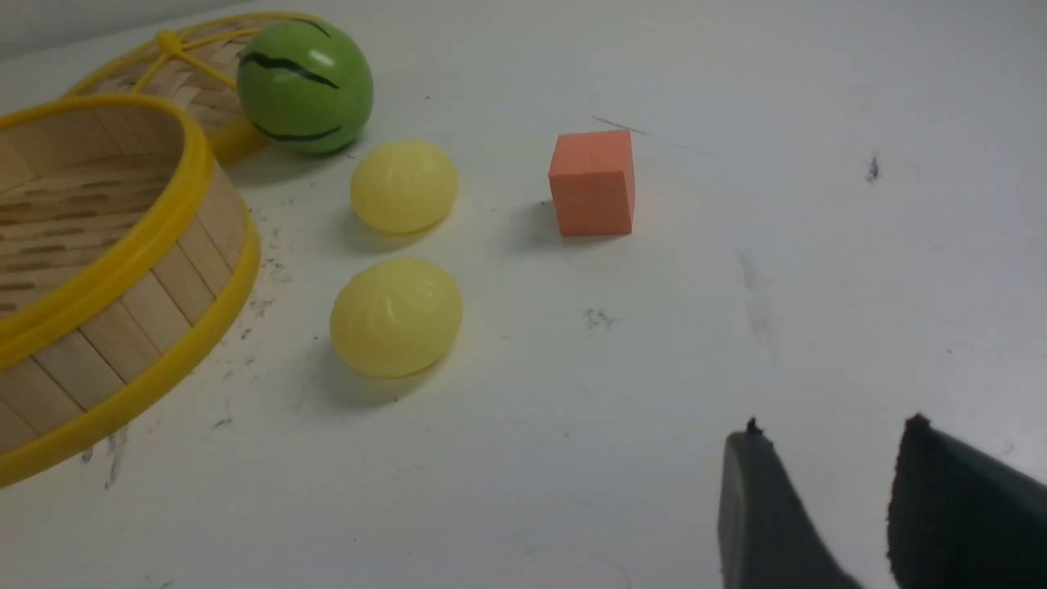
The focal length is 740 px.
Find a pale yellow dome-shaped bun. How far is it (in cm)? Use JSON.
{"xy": [397, 303], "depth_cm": 29.0}
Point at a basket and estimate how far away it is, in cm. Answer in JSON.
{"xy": [128, 238], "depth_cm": 30.4}
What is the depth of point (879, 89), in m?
0.395
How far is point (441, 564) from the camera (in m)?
0.245
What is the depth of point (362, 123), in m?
0.450
